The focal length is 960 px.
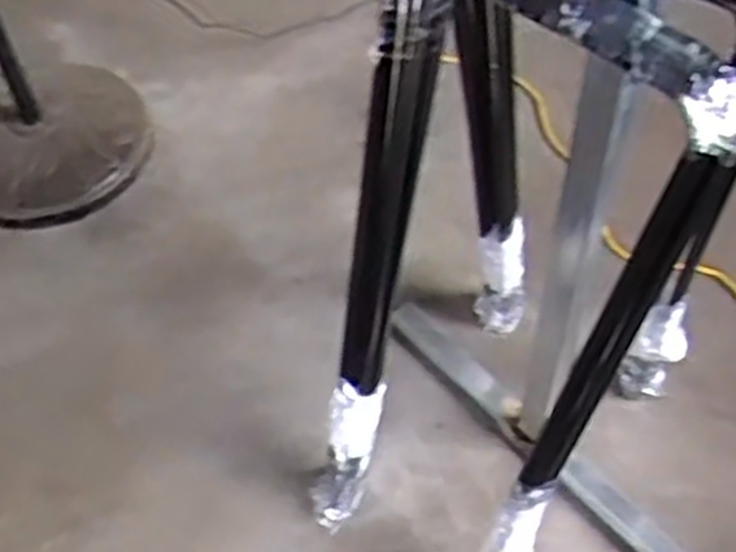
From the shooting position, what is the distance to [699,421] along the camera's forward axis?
1.531 metres

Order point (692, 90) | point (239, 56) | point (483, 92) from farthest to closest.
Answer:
point (239, 56) > point (483, 92) > point (692, 90)

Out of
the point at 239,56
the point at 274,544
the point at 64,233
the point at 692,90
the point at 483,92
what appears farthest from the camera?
the point at 239,56

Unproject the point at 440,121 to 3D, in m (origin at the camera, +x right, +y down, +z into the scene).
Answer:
(0.143, -0.298, 1.920)

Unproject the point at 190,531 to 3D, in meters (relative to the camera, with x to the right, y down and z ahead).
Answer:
(-0.267, 0.384, 1.414)

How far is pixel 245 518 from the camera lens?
1434mm

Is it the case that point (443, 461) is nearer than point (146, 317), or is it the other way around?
point (443, 461)

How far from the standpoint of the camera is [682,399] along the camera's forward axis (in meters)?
1.552

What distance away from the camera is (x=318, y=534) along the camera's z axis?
1427 millimetres

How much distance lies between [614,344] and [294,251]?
2.880 feet

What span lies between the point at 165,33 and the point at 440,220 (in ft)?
2.194

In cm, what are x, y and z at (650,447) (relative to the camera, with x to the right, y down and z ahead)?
(45.3, 27.4, 150.1)

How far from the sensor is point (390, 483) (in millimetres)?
1507

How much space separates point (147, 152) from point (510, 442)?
0.914m

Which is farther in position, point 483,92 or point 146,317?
point 146,317

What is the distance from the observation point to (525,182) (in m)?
1.827

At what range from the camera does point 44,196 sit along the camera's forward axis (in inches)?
72.09

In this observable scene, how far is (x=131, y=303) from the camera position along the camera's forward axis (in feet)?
5.770

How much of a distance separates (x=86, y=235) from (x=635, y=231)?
1.013 metres

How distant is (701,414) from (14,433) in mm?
1117

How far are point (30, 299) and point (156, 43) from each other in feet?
1.951

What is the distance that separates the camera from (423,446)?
153.8 cm

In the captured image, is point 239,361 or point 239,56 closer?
point 239,361
